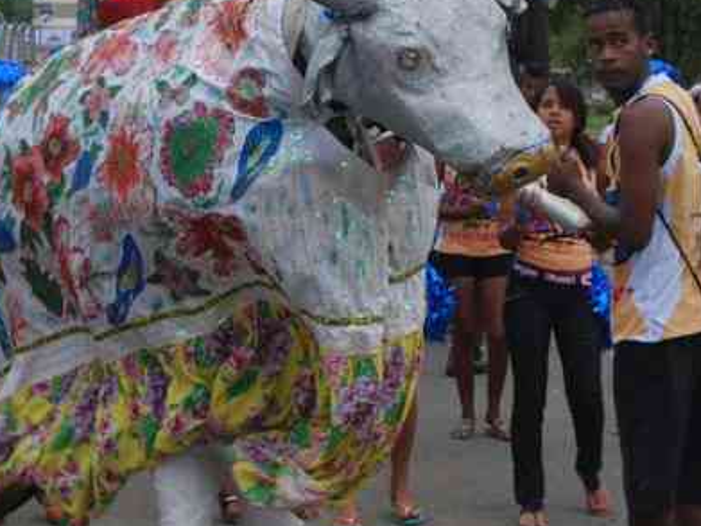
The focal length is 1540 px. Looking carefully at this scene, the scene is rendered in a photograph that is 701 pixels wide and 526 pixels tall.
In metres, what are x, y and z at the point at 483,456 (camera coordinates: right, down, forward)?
(0.66, 0.96, 7.76)

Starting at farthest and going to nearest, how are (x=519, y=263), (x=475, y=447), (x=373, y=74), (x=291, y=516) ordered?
(x=475, y=447) → (x=519, y=263) → (x=291, y=516) → (x=373, y=74)

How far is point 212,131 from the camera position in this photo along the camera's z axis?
12.5ft

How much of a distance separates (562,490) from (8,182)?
362 centimetres

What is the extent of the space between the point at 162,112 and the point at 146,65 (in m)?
0.22

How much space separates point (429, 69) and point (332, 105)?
0.28 meters

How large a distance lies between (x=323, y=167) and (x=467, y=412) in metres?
4.56

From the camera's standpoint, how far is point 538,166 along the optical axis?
11.6ft

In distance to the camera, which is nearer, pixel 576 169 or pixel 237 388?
pixel 237 388

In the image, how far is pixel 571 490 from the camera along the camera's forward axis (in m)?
7.15

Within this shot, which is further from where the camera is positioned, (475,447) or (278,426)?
(475,447)

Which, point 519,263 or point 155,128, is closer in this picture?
point 155,128

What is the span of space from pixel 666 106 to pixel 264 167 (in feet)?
5.11

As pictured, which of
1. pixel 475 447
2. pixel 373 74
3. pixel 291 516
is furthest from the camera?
pixel 475 447

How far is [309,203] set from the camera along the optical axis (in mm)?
3700

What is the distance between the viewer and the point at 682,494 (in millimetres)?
4986

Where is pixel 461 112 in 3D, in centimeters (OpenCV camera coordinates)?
(25, -34, 354)

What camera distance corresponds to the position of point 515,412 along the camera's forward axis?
257 inches

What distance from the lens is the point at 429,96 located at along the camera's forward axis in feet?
11.7

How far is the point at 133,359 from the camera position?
4131 millimetres

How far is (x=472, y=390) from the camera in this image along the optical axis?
812cm

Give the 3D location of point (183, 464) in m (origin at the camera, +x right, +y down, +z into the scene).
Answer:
(-0.45, 0.54, 4.13)

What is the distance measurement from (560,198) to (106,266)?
1368 millimetres
